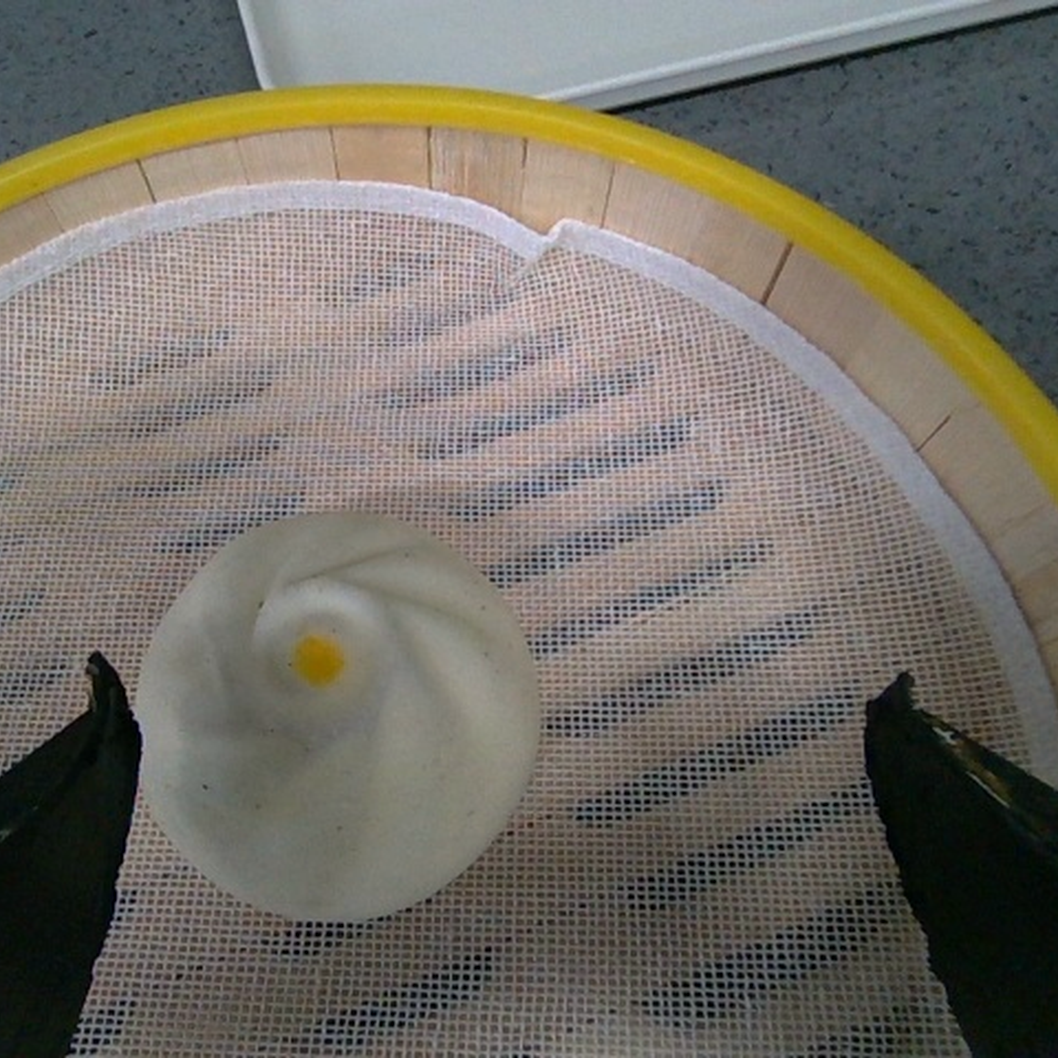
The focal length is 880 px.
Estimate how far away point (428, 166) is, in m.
0.157
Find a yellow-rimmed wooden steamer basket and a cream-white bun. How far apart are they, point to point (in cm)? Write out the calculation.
Yellow-rimmed wooden steamer basket: at (417, 981), depth ≈ 12.4 cm
Cream-white bun: at (338, 704), depth ≈ 10.6 cm
Offset in the image plane ≈ 4.4 cm
Depth offset = 12.4 − 10.6 = 1.8 cm
Straight-line distance = √(offset in the image plane² + depth offset²) = √(4.4² + 1.8²) = 4.8 cm
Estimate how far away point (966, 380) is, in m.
0.122
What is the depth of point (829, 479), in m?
0.146
